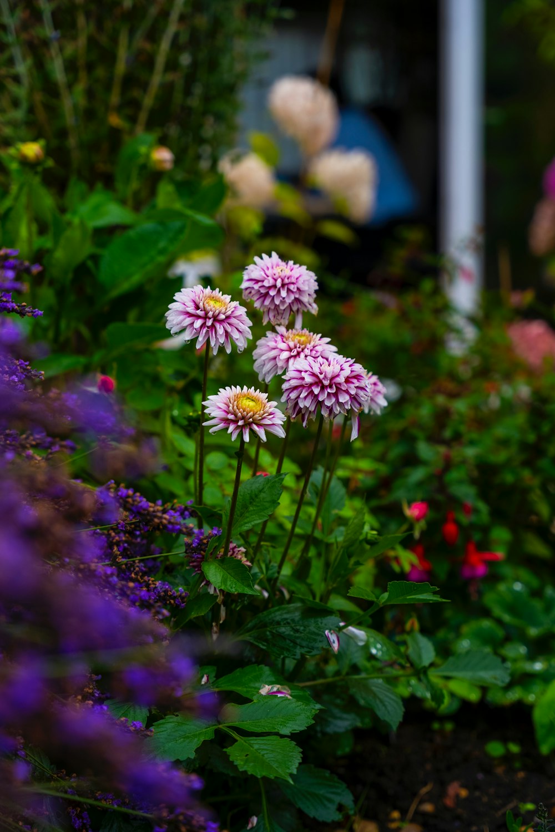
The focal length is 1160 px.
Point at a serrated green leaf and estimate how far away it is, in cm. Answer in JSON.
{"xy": [257, 680], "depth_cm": 107.1}
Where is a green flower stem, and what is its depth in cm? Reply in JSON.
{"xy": [202, 426], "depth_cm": 106.7}
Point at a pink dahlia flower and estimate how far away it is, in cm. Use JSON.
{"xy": [209, 319], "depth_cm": 103.1}
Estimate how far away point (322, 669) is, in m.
1.25
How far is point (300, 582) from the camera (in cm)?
117.0
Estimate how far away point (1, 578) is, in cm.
79.5
